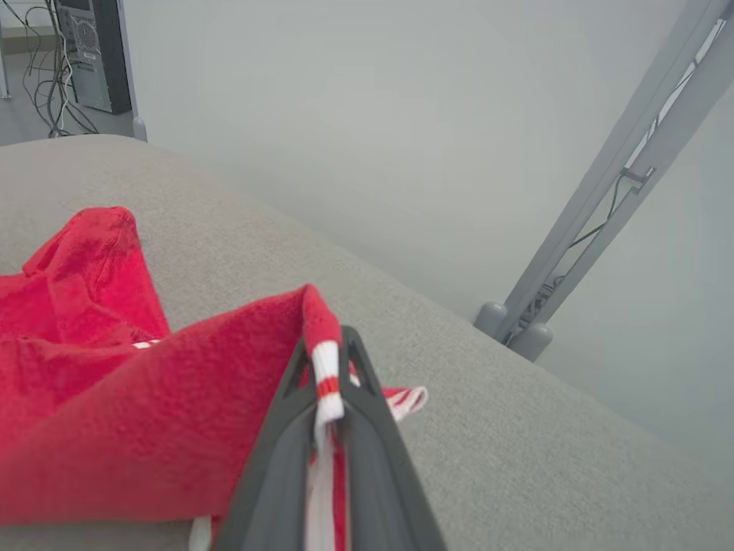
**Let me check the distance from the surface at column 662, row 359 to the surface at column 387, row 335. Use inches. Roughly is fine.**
18in.

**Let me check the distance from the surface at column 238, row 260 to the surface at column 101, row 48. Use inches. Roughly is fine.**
64in.

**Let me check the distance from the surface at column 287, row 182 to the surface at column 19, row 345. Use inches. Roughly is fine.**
25in.

